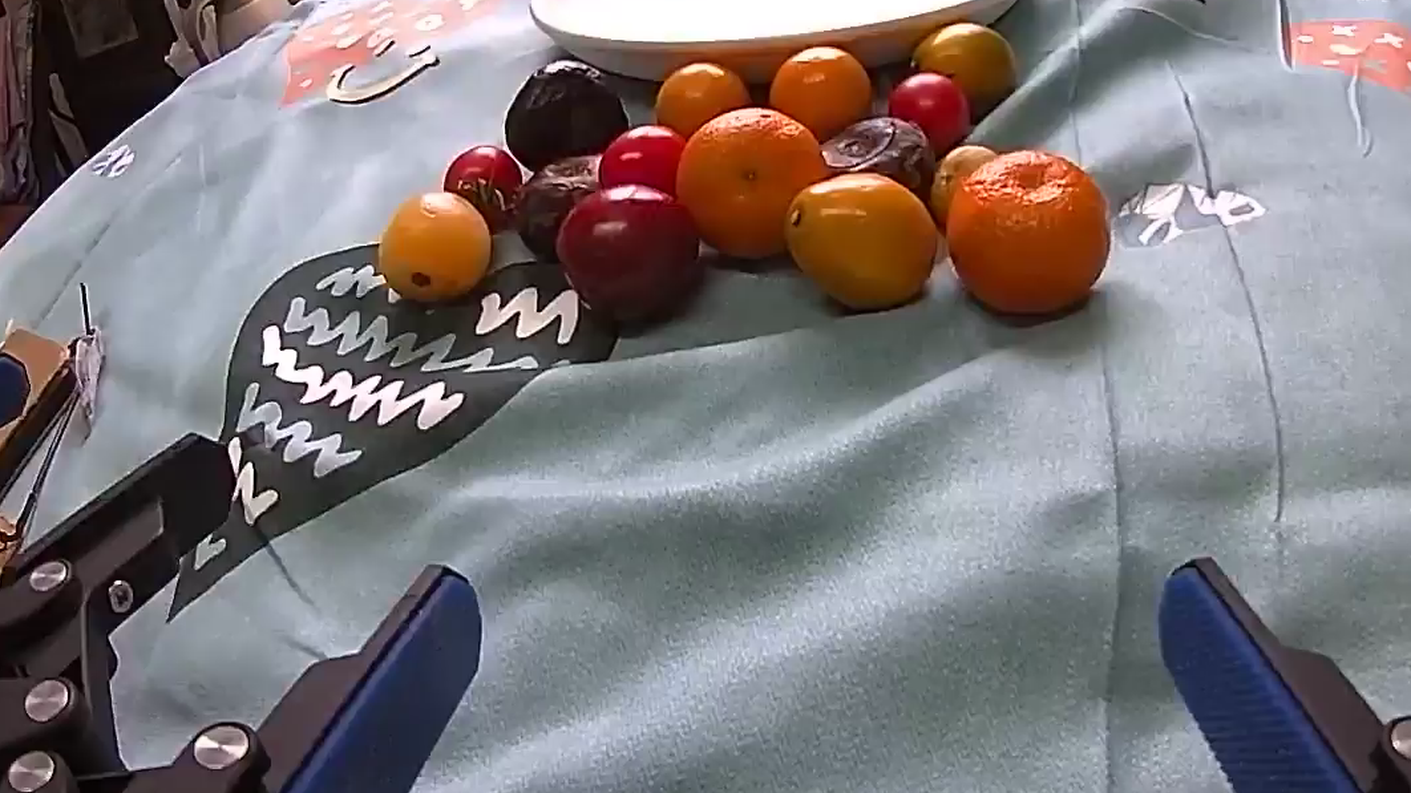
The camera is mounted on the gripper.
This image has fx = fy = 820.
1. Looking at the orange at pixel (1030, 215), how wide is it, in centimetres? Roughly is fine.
About 4 centimetres.
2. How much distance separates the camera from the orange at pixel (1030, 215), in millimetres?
About 211 millimetres.
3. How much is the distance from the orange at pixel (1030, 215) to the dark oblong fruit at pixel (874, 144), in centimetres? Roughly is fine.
About 7 centimetres.
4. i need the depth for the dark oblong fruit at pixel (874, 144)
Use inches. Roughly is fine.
About 10 inches.
